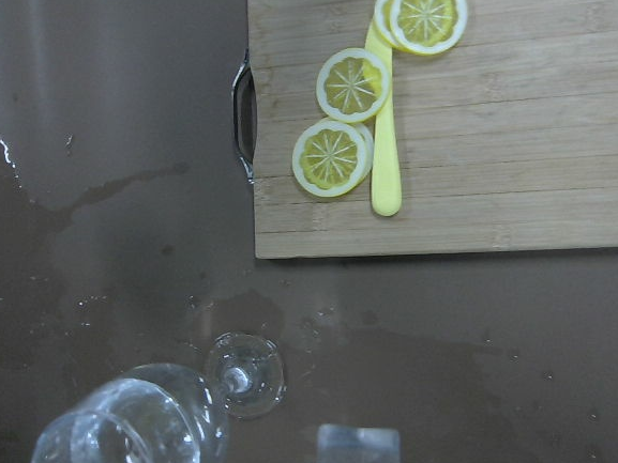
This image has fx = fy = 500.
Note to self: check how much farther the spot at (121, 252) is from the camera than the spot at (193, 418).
7.5 inches
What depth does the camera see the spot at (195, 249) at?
16.7 inches
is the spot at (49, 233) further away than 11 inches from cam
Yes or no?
Yes
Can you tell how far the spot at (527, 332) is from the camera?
14.3 inches
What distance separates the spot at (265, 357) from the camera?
16.0 inches
